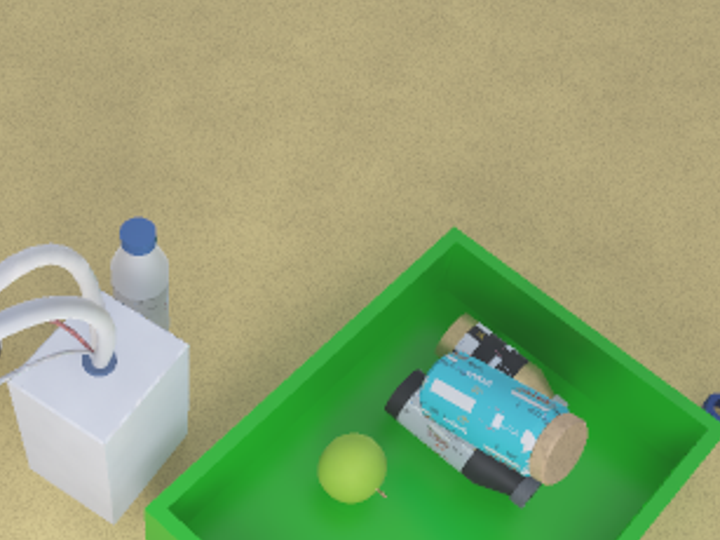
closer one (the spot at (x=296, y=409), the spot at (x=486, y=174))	The spot at (x=296, y=409)
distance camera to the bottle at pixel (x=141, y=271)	92 centimeters
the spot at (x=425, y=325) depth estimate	108 centimeters
